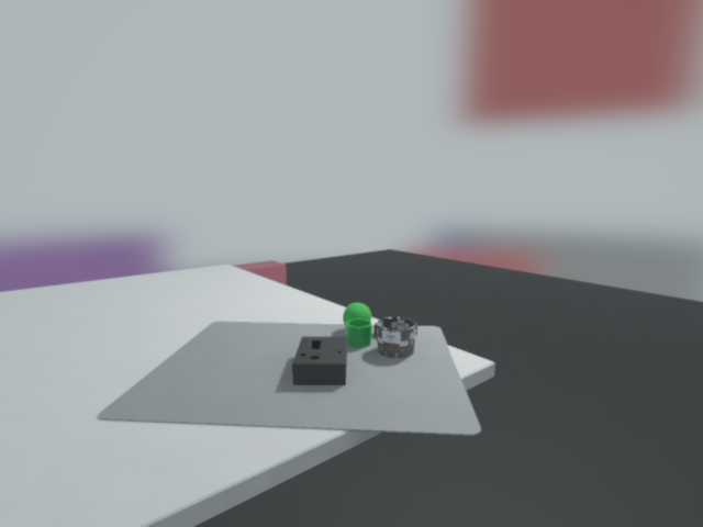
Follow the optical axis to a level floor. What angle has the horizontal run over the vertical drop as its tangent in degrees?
79
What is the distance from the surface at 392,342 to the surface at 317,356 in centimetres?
14
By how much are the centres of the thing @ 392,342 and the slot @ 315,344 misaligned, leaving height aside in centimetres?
15
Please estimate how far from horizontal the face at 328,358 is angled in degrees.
1
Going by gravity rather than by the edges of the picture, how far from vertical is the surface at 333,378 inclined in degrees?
0
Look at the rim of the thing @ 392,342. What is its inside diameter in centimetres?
7
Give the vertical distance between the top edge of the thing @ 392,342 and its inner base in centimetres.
5
